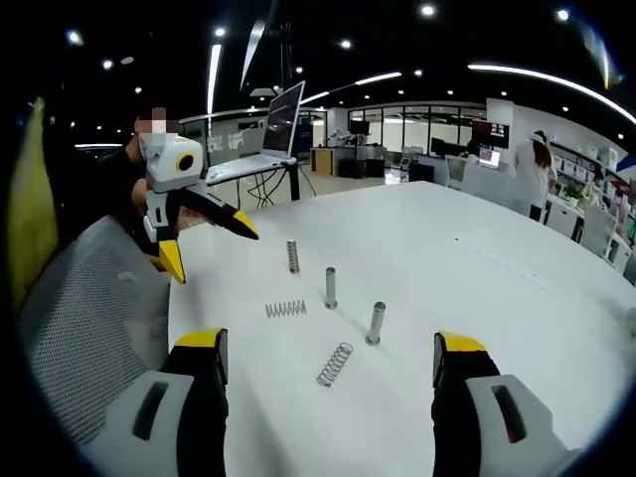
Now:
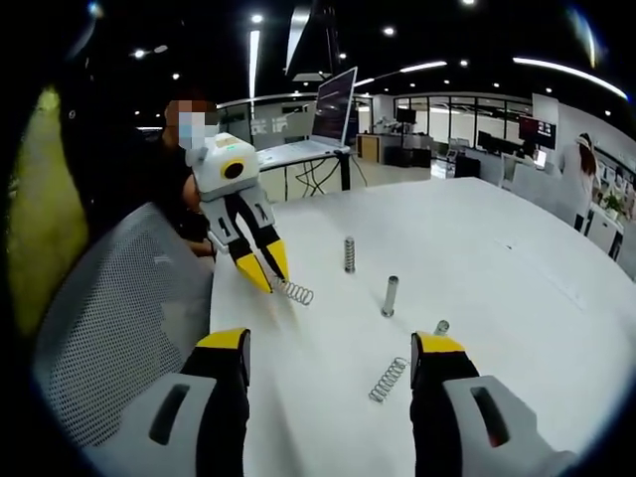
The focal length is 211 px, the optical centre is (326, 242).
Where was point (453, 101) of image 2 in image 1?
[407, 111]
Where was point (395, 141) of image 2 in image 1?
[348, 153]
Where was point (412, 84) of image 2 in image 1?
[367, 96]
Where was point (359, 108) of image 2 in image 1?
[313, 122]
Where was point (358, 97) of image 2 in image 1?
[313, 111]
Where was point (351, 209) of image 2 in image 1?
[300, 217]
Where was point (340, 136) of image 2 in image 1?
[287, 148]
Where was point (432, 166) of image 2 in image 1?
[386, 175]
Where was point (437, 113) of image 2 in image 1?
[391, 124]
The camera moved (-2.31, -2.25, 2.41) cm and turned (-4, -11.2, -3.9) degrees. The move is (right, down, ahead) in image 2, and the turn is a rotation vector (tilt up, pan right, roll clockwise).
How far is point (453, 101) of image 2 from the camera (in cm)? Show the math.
Match in image 1: (407, 111)
Lens distortion: too large to triangulate
Depth ≈ 399.4 cm
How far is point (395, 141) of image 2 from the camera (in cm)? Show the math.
Match in image 1: (348, 153)
Lens distortion: too large to triangulate
Depth ≈ 426.0 cm
